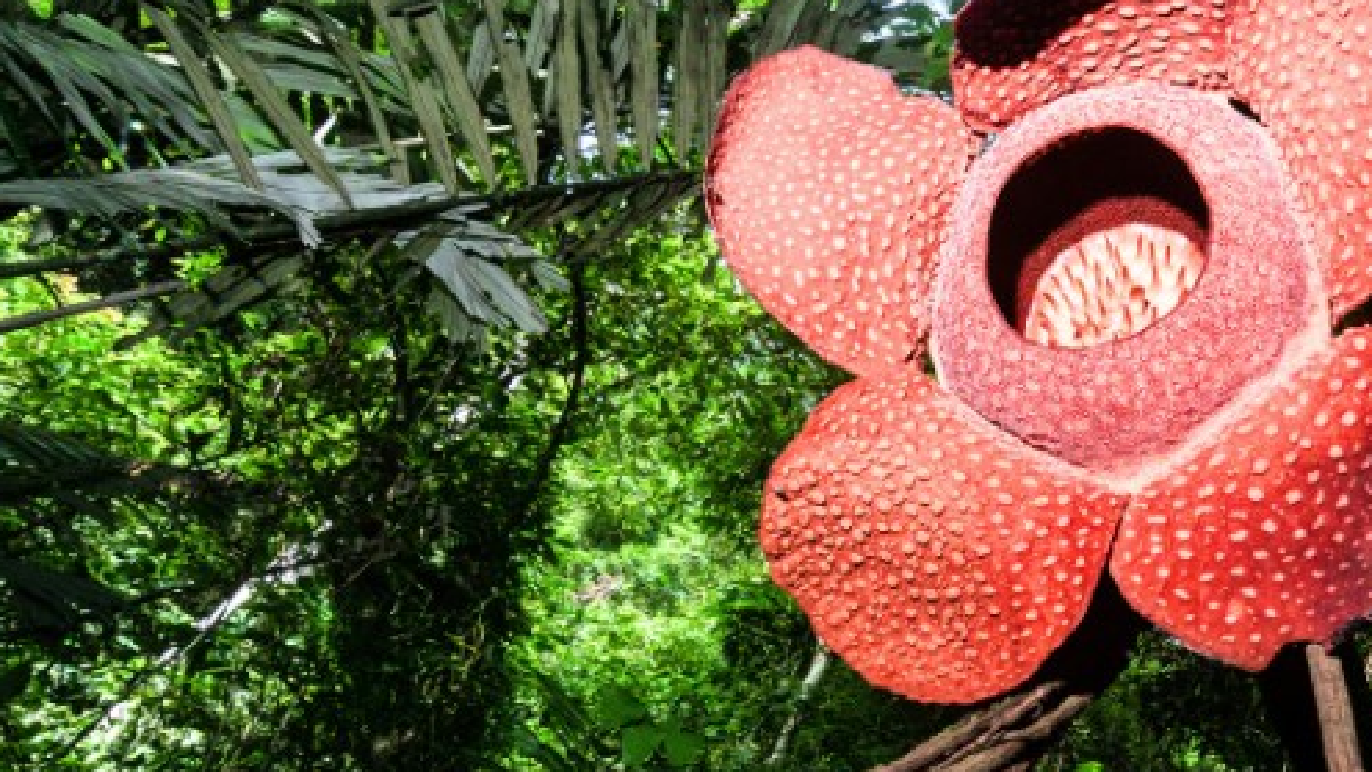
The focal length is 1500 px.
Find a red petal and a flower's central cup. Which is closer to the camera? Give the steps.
Red petal: at (1329, 493), depth: about 111.6 cm
Flower's central cup: at (1121, 275), depth: about 129.6 cm
Comparison: 111.6 < 129.6
Answer: red petal
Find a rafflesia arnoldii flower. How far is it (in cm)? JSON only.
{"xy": [1135, 294], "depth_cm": 128.4}
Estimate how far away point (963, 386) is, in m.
1.281
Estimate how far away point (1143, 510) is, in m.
1.171
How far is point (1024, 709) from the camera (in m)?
1.184
